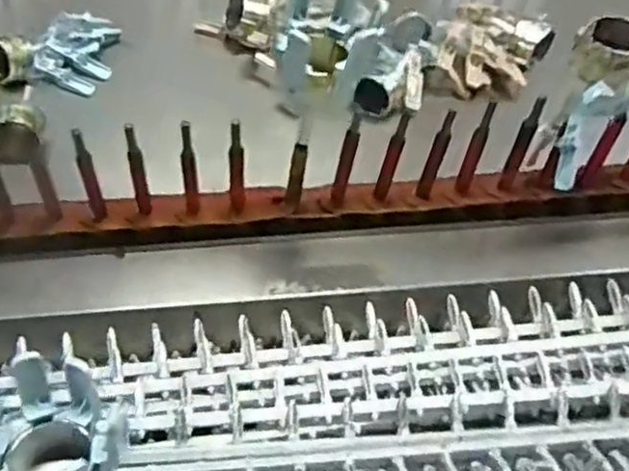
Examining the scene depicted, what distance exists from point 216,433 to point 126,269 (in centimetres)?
34.6

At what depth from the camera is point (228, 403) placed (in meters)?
0.681

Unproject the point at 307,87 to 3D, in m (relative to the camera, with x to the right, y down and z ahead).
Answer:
(-0.009, -0.131, 0.646)

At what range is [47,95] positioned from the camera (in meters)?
0.927

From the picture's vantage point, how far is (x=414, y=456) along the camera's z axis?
654 millimetres

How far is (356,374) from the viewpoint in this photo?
2.367ft

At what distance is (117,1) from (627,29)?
880mm

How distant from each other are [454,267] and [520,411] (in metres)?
0.204

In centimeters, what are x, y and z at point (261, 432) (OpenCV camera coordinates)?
(-5.3, 19.7, 67.2)

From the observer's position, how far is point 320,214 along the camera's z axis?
0.822 meters

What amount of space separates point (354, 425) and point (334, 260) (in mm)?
248

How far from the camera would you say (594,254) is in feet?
2.858

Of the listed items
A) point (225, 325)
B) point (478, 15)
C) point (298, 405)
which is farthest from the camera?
point (478, 15)

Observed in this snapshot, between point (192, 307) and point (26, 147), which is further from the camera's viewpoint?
point (26, 147)

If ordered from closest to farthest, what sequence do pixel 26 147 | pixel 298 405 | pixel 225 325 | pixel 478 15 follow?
pixel 298 405 → pixel 225 325 → pixel 26 147 → pixel 478 15

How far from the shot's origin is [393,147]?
0.783 m

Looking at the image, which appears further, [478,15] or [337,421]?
[478,15]

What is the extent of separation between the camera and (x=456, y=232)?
2.884 feet

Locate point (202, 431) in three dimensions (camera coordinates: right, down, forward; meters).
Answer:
(-0.113, 0.197, 0.671)

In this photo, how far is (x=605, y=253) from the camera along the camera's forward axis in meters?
0.873

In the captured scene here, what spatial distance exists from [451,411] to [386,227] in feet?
0.842

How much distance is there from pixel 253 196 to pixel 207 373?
0.215 meters
